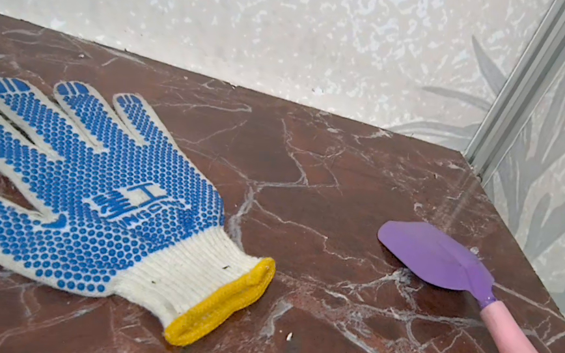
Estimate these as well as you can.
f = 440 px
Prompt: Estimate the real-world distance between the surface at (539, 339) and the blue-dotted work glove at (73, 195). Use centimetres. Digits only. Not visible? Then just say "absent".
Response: 32.5

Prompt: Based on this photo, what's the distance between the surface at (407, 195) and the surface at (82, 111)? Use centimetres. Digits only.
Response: 26.0

